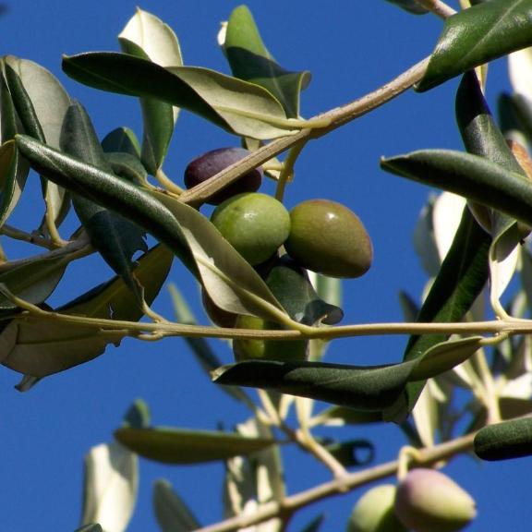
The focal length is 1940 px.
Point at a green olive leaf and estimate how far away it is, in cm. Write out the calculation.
Location: (187, 91)
Edge pixels: (66, 58), (302, 124)
Apparent span = √((302 - 66)² + (124 - 58)²) = 245 px
Actual span ≈ 5.2 cm
Distance = focal length × actual span / apparent span = 1940 × 5.2 / 245 = 41.2 cm
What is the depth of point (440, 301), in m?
0.425
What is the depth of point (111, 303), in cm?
42.7
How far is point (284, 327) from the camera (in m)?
0.408
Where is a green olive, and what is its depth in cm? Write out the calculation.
Location: (328, 239)
Edge pixels: (291, 213), (369, 266)
Apparent span = √((369 - 291)² + (266 - 213)²) = 94 px
Actual span ≈ 2.0 cm
Distance = focal length × actual span / apparent span = 1940 × 2.0 / 94 = 41.3 cm
